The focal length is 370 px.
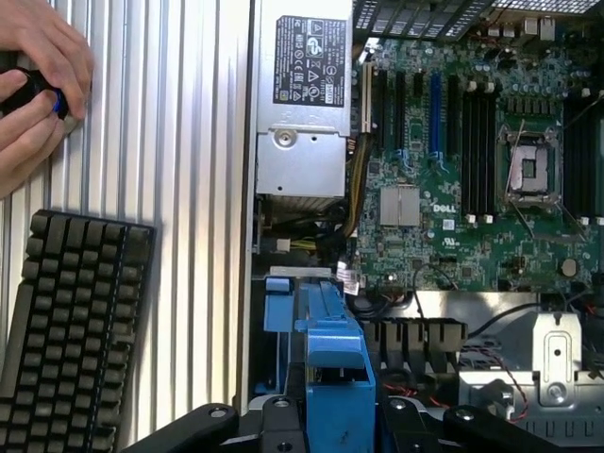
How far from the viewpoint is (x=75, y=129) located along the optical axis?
40.8 centimetres

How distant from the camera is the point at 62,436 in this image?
14.45 inches

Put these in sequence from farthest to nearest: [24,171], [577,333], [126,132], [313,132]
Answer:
[126,132]
[24,171]
[577,333]
[313,132]

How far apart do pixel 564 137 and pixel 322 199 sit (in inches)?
13.21

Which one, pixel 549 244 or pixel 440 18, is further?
pixel 549 244

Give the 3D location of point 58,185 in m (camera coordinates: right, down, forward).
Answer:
(-0.268, -0.050, 0.405)

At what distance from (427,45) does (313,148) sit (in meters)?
0.257

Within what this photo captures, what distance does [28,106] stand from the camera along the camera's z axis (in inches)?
13.49

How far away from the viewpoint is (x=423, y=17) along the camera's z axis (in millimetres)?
380

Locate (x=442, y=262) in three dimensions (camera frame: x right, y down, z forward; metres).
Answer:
(0.156, 0.035, 0.411)

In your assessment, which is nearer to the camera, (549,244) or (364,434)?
(364,434)

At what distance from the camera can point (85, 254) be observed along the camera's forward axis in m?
0.372

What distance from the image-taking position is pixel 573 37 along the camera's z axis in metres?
0.429

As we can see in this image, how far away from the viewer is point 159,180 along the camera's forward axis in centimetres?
41.6

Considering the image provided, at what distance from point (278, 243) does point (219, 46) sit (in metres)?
0.258

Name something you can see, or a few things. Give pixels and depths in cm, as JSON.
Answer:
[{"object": "black keyboard", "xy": [76, 330], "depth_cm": 36.9}, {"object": "silver box", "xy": [302, 105], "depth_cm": 25.9}, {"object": "green motherboard", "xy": [472, 170], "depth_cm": 41.5}, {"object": "disk", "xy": [330, 354], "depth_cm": 10.6}]

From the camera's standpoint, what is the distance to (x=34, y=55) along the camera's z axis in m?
0.332

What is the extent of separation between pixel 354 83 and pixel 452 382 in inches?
12.32
